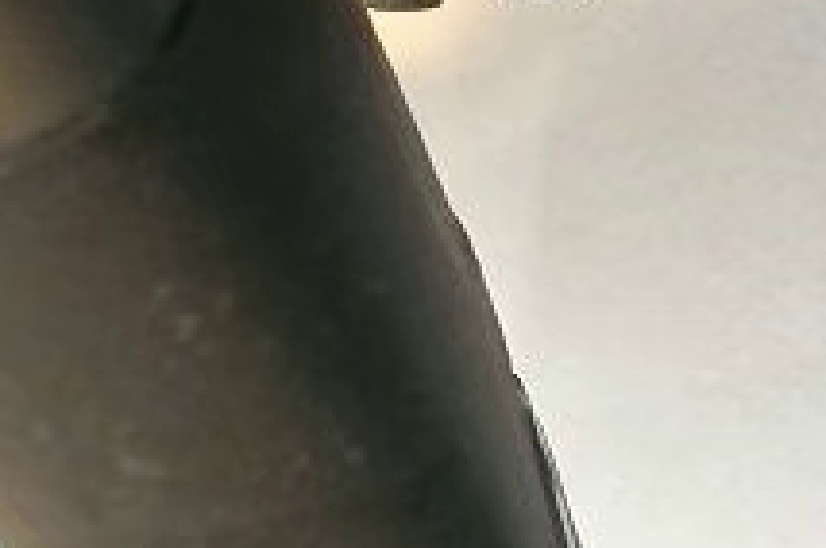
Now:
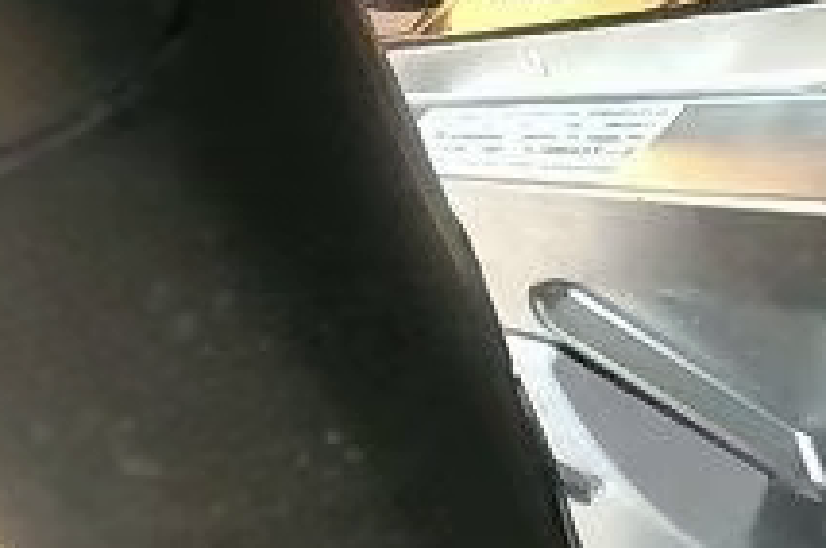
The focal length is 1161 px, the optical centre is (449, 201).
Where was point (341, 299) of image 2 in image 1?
on the gripper
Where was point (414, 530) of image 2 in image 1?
on the gripper
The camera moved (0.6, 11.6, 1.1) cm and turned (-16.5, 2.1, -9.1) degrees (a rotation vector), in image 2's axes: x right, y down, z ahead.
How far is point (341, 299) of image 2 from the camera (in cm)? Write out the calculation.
Match in image 1: it moves with the camera, so can't triangulate
Depth ≈ 7.3 cm
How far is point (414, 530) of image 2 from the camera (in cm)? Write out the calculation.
Match in image 1: it moves with the camera, so can't triangulate
Depth ≈ 8.2 cm
